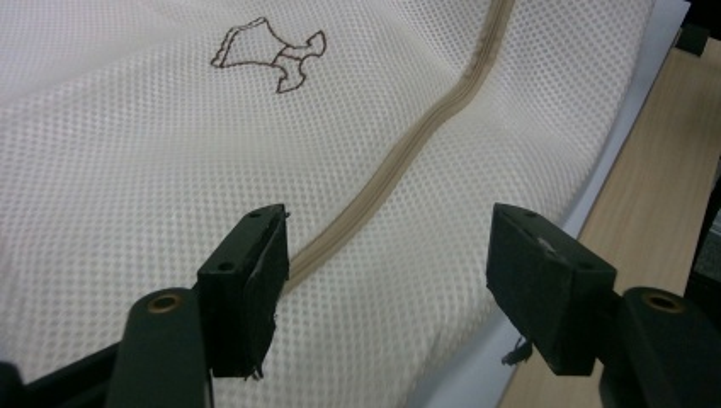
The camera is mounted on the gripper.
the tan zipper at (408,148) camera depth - 19.9 centimeters
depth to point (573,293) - 6.9 centimeters
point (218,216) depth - 17.3 centimeters
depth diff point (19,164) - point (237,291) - 11.5 centimeters
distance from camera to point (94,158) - 18.9 centimeters
